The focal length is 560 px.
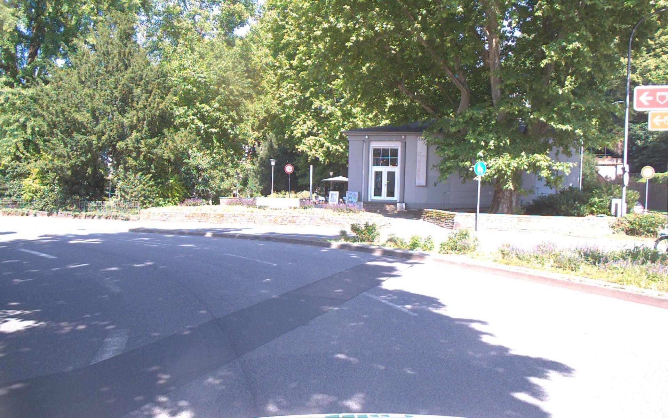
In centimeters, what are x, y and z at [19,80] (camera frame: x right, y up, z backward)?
(-2006, 747, -3518)

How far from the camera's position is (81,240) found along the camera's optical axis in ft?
62.3

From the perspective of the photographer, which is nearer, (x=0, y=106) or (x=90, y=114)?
(x=90, y=114)

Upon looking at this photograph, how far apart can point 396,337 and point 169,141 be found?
28.5 m

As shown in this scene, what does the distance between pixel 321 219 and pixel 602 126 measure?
15633mm

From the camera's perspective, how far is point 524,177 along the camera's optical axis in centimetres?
3598

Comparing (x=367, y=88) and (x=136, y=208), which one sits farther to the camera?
(x=367, y=88)

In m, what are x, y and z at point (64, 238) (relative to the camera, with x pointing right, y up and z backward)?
(-9.52, -1.10, -19.49)

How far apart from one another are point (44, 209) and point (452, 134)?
25.3 meters

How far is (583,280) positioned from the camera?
32.6 feet

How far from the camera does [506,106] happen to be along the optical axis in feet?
91.3

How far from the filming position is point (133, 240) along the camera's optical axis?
19.3 m

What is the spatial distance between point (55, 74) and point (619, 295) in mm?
29083

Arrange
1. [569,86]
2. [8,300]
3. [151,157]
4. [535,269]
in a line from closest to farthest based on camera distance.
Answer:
[8,300]
[535,269]
[569,86]
[151,157]

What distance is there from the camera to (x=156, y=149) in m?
31.1

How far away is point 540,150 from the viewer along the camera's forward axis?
29.1m

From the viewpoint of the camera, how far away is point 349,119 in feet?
192

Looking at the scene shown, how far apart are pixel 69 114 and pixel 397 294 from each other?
2566cm

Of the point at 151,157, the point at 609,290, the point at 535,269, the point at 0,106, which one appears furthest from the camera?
the point at 0,106

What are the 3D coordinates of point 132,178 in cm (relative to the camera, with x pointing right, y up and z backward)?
(-1155, 144, -3138)

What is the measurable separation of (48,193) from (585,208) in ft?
100

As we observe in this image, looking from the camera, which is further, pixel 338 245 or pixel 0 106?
pixel 0 106

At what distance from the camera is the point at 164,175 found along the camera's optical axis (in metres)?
33.5
